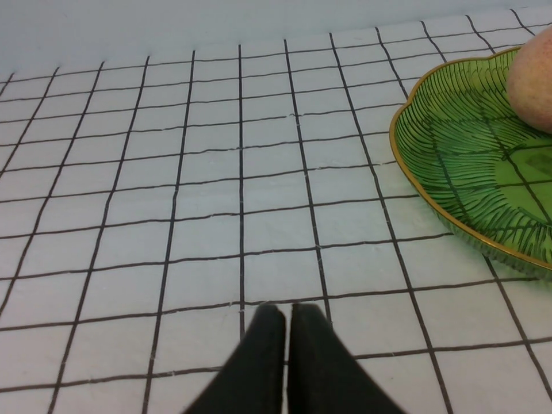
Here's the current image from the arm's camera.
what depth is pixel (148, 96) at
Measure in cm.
roughly 49.3 cm

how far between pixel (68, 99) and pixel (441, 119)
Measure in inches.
roughly 13.5 in

